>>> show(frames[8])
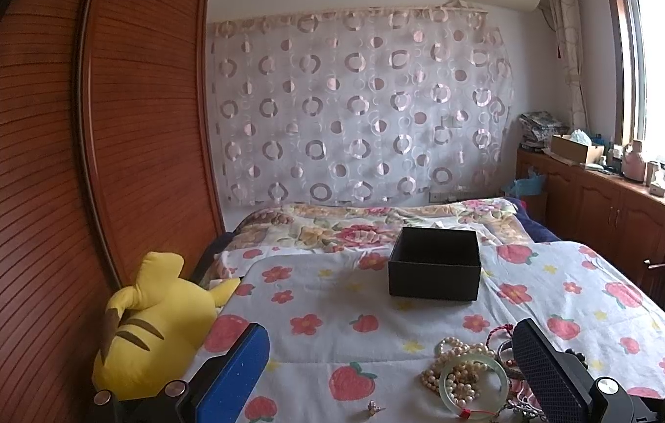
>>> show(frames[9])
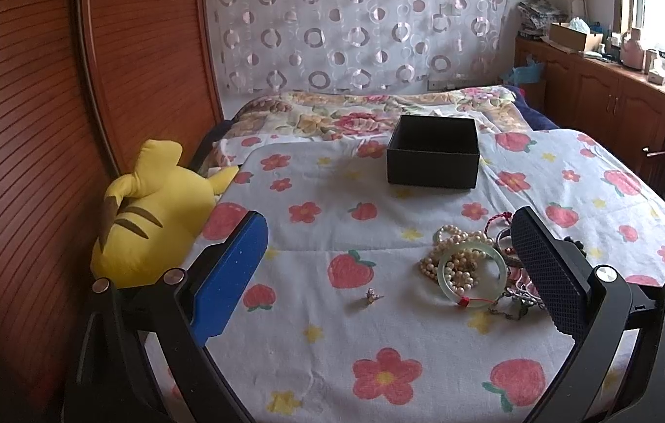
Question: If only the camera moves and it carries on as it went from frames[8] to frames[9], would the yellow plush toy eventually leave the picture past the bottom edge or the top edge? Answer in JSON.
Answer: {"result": "the top edge"}

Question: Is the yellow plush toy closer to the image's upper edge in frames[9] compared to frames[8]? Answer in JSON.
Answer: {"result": "yes"}

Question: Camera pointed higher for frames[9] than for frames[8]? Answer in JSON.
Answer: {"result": "no"}

